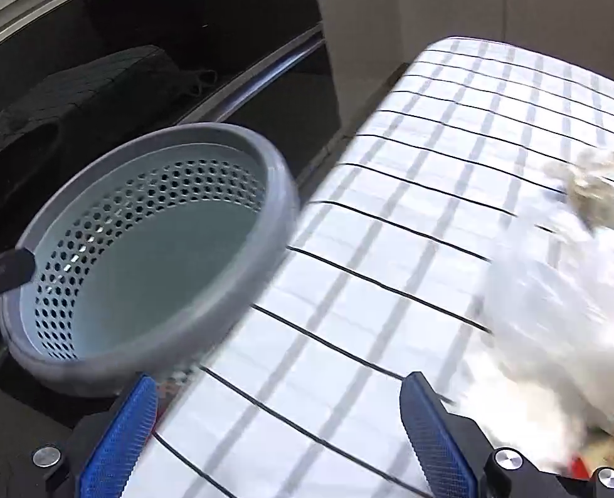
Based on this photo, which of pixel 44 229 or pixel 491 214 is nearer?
pixel 491 214

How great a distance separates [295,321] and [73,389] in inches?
5.53

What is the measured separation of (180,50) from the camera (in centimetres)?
48.2

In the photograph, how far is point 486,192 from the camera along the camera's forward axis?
10.13 inches

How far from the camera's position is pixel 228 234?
41.8cm

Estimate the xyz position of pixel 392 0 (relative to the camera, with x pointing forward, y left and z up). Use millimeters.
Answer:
(1018, -284, 795)

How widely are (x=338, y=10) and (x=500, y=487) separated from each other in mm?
964

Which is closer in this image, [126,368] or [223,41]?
[126,368]

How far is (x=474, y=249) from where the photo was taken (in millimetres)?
226

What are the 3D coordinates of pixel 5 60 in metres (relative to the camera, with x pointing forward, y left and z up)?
(0.276, 0.308, 0.212)

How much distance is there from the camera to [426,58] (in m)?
0.43

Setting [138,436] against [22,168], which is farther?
[22,168]

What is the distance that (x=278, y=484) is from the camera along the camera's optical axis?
6.03 inches

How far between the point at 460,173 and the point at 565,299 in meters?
0.15

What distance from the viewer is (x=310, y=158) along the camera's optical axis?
0.89m

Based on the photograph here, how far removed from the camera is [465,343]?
0.19 meters

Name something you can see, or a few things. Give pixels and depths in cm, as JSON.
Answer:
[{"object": "white plastic bag", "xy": [583, 299], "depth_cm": 13.1}, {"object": "crumpled paper", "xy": [594, 191], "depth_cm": 19.8}]

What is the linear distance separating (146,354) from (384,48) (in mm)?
1161
